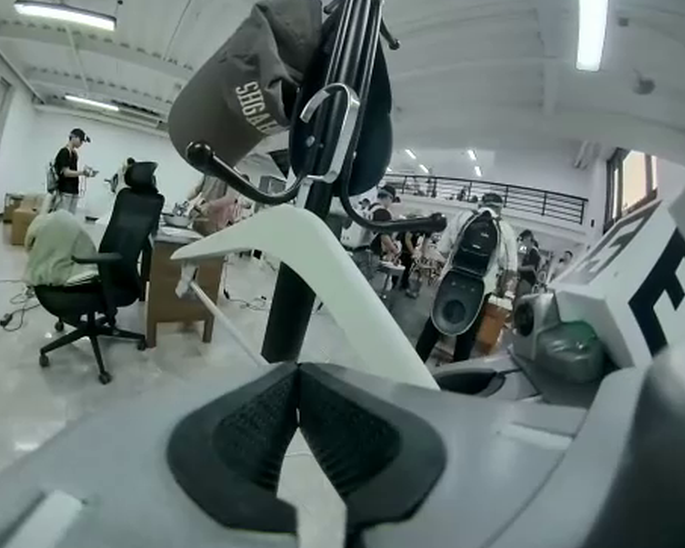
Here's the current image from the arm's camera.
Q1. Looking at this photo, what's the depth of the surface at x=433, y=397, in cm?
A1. 7.1 cm

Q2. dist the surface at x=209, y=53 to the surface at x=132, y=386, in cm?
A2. 357.8 cm

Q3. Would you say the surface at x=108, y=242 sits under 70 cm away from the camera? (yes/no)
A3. No

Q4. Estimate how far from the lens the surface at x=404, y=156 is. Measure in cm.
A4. 405.7 cm

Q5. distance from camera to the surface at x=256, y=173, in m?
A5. 4.828 m

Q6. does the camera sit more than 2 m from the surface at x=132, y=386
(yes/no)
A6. No

